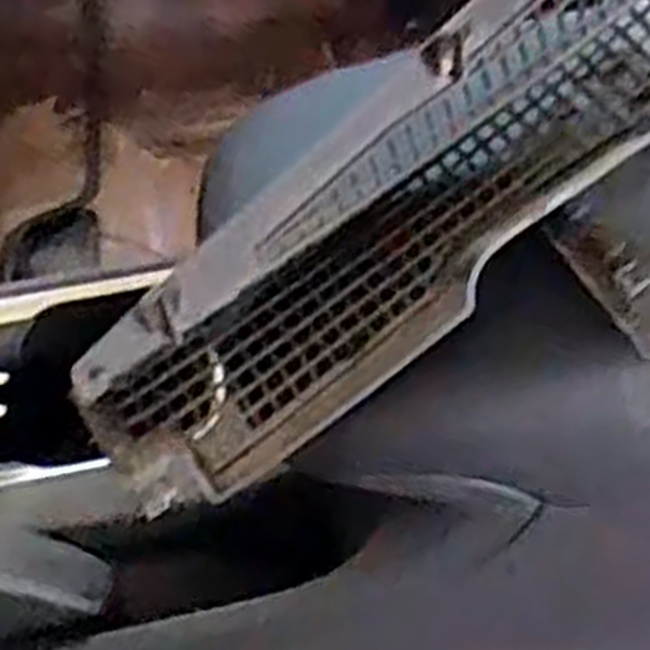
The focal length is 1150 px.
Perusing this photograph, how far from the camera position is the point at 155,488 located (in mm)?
292

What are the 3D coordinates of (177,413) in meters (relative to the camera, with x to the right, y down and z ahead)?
(-0.040, 0.025, 0.322)

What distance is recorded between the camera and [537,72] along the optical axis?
0.324 m

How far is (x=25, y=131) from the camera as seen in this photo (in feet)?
3.157

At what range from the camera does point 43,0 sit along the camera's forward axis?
1.044 m

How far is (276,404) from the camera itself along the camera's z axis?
1.025 ft

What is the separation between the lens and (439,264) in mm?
315

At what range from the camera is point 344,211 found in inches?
12.54

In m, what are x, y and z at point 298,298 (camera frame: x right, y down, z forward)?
(-0.007, -0.007, 0.329)

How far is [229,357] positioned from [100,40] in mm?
781

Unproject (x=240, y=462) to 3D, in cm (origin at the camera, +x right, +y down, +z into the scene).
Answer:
(-2.2, 3.6, 30.6)

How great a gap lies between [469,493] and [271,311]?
3.17 inches

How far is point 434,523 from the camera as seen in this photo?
34.9cm

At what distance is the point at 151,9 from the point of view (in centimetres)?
104.3
